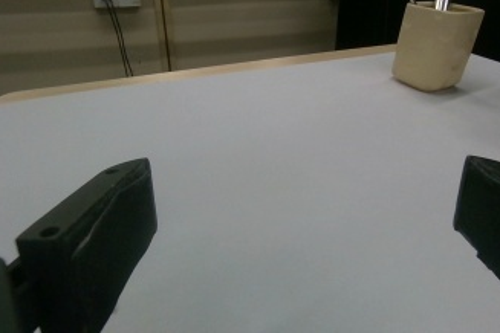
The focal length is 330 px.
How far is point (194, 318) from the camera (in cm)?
18.1
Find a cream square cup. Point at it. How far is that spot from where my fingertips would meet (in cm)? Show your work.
Where the fingertips would meet: pixel (300, 172), depth ≈ 11.4 cm
Cream square cup: pixel (438, 35), depth ≈ 42.8 cm
Ahead = object depth − fingertip depth = 42.8 − 11.4 = 31.4 cm
Right of the fingertips ≈ 20.5 cm
Down from the fingertips ≈ -15.6 cm
Straight-line distance = √(ahead² + right² + down²) = √(31.4² + 20.5² + (-15.6)²) = 40.6 cm
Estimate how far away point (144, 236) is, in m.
0.088
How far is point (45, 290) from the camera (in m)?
0.060
